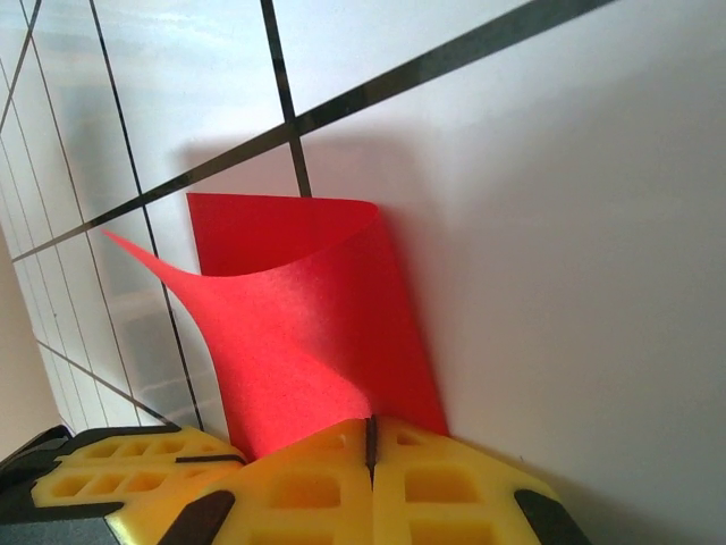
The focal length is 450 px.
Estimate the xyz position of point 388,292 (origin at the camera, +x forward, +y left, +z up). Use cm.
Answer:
(8.2, -0.5, -0.3)

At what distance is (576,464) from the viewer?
0.064m

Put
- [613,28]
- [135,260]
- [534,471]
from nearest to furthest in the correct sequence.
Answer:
1. [613,28]
2. [534,471]
3. [135,260]

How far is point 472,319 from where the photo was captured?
0.071 m

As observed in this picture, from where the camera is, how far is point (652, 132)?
1.90 inches

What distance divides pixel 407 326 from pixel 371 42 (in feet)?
0.159

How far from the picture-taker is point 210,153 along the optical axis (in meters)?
0.119

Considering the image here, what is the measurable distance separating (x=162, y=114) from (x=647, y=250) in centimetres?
13.4

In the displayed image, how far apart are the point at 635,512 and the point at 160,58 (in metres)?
0.150

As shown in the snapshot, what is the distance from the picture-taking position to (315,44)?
0.081 meters

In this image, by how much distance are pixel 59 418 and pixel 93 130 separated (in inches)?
21.49

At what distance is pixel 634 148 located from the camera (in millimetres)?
50

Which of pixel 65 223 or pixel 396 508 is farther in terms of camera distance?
pixel 65 223

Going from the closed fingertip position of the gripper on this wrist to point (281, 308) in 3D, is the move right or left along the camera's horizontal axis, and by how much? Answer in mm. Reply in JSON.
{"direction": "left", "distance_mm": 21}

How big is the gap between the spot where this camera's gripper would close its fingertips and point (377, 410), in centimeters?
0.7

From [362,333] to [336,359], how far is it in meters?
0.012

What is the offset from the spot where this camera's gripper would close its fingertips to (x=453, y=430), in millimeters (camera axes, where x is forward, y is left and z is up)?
(-13, -14, 7)

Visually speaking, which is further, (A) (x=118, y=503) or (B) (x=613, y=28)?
(A) (x=118, y=503)

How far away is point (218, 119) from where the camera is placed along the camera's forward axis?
11.2 centimetres

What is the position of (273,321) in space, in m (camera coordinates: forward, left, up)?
(0.112, 0.022, -0.011)

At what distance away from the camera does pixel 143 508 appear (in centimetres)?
12.2

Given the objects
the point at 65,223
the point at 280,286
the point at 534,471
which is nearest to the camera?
the point at 534,471

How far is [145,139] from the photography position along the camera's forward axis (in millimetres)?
149

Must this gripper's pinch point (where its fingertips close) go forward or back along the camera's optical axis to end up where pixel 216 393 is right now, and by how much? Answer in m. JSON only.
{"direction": "forward", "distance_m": 0.065}

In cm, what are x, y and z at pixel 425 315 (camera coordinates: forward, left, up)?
(7.8, -1.1, -0.7)

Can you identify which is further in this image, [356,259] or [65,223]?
[65,223]

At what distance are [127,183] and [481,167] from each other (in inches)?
6.08
